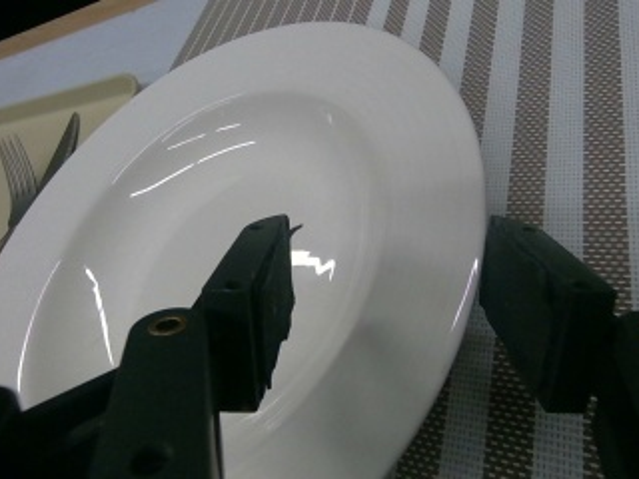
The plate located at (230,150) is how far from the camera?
20.4 cm.
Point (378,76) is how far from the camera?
15.1 cm.
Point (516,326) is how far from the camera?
8.2 cm.
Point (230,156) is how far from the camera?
20.4 cm.
